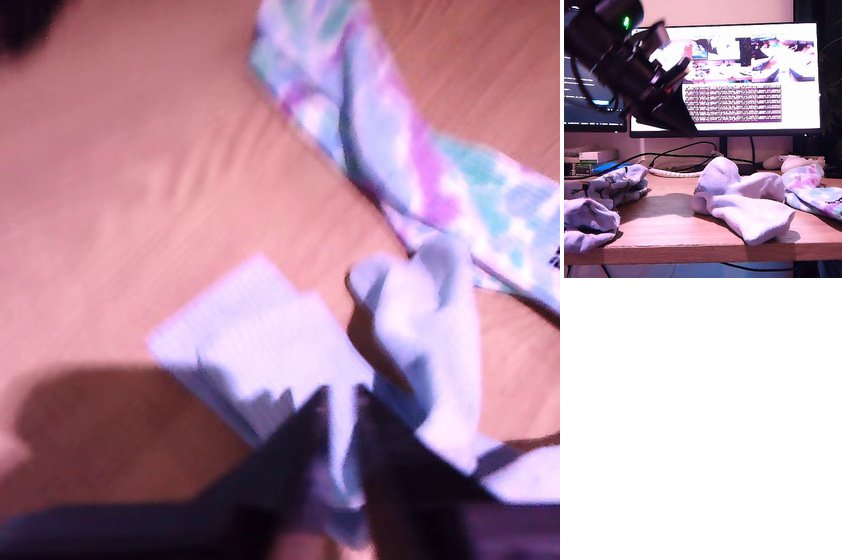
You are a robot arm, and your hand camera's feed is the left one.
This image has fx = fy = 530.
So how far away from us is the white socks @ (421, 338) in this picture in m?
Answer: 0.227
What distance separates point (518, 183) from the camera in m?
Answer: 0.306
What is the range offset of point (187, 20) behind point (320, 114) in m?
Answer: 0.063
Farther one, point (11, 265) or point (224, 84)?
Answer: point (224, 84)
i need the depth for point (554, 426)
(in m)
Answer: 0.255
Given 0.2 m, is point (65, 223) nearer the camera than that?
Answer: no
